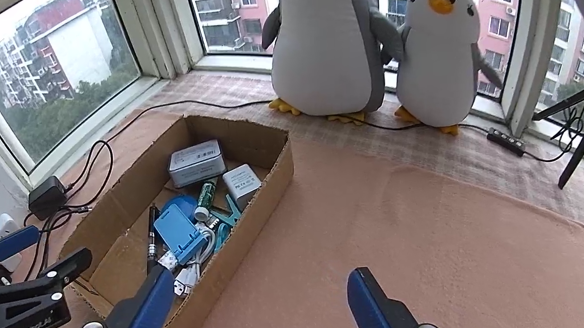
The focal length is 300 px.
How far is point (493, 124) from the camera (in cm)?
37.1
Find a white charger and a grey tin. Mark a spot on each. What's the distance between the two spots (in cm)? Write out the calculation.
White charger: at (241, 182), depth: about 33.3 cm
Grey tin: at (196, 164), depth: about 34.0 cm
Gap in the image plane: about 5.8 cm
Depth gap = 34.0 - 33.3 = 0.7 cm
Straight-line distance = sqrt(gap in the image plane^2 + depth gap^2) = sqrt(5.8^2 + 0.7^2) = 5.8 cm
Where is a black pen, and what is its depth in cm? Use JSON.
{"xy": [150, 240], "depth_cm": 31.7}
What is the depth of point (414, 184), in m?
0.327
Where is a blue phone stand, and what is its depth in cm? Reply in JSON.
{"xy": [175, 232], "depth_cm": 30.9}
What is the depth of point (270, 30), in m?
0.414
